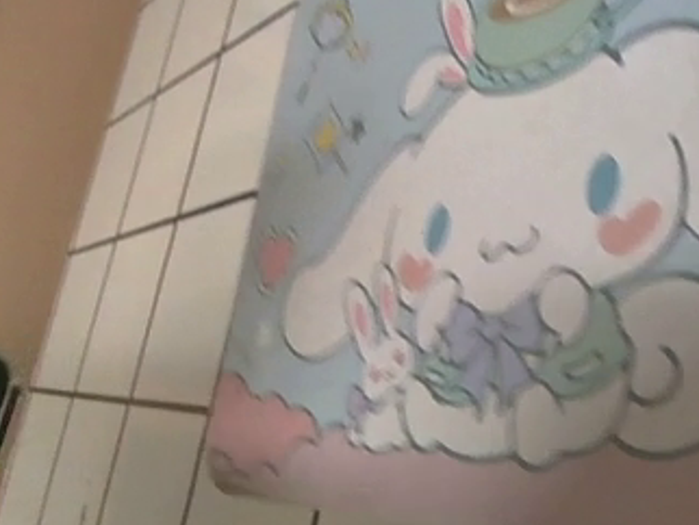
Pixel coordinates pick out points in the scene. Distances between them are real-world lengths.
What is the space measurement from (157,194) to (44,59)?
279 millimetres

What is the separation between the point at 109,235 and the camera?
1.894 feet

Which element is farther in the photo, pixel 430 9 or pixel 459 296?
pixel 430 9

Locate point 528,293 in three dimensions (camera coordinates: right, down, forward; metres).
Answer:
(0.025, 0.004, 0.115)

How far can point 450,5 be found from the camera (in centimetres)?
15.3

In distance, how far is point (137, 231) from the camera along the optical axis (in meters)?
0.527

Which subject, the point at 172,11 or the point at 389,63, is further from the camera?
the point at 172,11

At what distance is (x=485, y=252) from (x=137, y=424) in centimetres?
34.1

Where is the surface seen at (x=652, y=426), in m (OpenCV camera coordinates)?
(0.034, 0.018, 0.093)

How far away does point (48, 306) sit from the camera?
667mm

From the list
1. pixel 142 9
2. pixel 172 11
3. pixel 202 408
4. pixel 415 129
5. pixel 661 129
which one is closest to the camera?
pixel 661 129

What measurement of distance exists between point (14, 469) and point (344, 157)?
51.3 centimetres

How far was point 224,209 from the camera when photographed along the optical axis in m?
0.423

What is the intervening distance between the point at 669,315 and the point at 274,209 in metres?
0.109

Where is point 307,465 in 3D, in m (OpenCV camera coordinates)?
(-0.007, 0.035, 0.150)

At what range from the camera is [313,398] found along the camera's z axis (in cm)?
15.5

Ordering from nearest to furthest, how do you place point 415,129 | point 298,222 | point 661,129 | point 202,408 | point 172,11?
1. point 661,129
2. point 415,129
3. point 298,222
4. point 202,408
5. point 172,11

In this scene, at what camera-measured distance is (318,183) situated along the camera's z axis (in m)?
0.176

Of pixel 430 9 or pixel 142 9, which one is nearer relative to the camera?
pixel 430 9

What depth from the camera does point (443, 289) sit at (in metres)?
0.132

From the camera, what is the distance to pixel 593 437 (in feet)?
0.326

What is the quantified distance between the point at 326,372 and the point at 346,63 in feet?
0.218

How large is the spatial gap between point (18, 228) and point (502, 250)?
0.640 m
